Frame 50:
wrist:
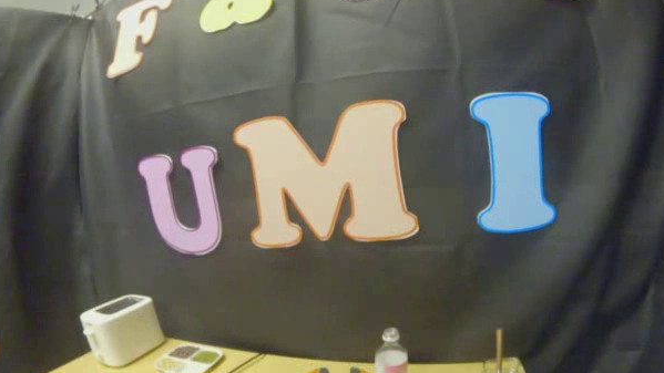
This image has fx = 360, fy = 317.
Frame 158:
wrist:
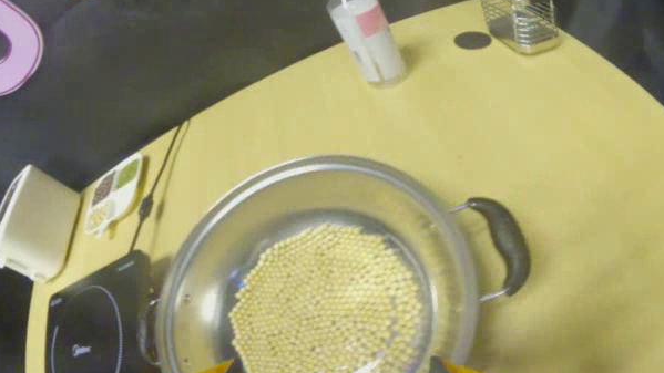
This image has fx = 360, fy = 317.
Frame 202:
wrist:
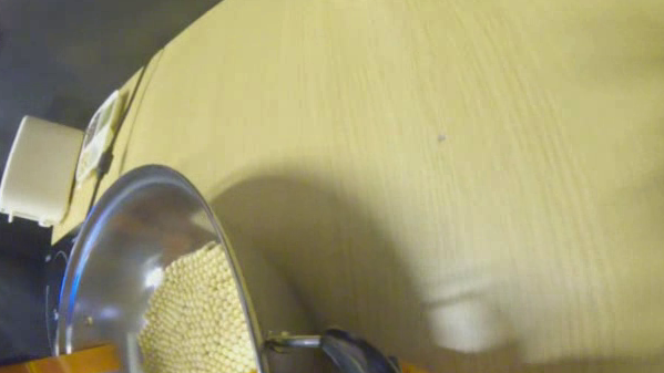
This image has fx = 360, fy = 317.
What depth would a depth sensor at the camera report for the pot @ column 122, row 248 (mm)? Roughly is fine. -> 253 millimetres
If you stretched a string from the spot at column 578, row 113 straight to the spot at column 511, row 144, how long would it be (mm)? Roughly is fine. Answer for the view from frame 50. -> 177 millimetres
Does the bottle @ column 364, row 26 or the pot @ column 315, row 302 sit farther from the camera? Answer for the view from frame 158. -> The bottle
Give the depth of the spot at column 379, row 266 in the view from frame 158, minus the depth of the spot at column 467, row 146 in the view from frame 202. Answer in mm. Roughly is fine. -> 136 millimetres
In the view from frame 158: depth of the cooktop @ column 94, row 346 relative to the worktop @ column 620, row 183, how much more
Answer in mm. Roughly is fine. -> 70 millimetres
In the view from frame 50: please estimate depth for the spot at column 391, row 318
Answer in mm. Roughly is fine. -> 721 millimetres
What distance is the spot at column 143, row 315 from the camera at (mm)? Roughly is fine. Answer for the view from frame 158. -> 334 millimetres
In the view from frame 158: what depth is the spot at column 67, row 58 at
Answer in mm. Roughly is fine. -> 415 millimetres
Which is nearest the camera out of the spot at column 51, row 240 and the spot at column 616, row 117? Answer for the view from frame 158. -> The spot at column 616, row 117
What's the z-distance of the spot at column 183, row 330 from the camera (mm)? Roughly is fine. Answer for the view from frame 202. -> 226 millimetres
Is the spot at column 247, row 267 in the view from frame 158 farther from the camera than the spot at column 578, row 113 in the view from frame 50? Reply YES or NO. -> NO
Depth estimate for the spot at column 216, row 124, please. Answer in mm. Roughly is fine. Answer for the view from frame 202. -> 306 millimetres
